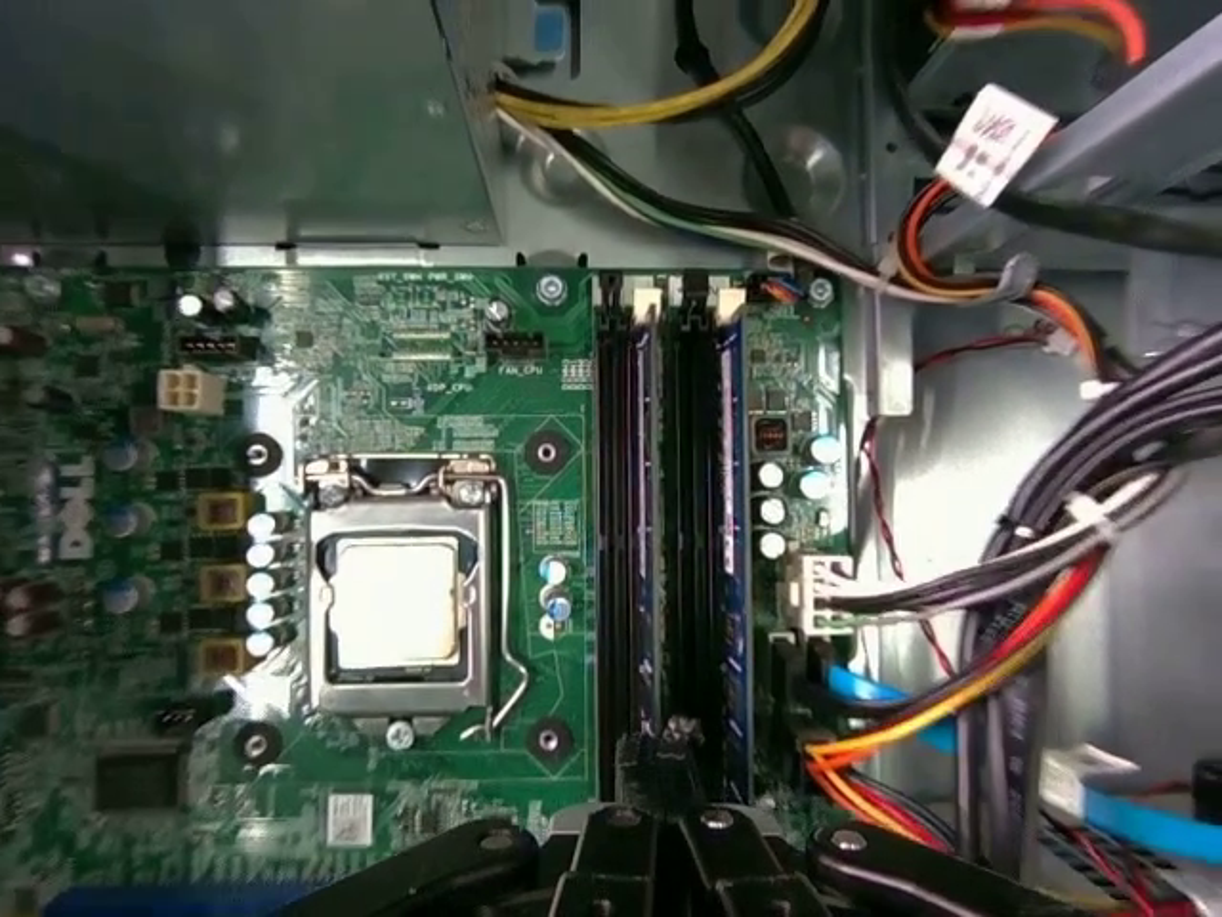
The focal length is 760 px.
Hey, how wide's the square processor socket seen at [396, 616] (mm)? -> 32
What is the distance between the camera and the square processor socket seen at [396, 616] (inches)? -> 7.6
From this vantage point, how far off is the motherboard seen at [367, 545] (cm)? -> 19.3
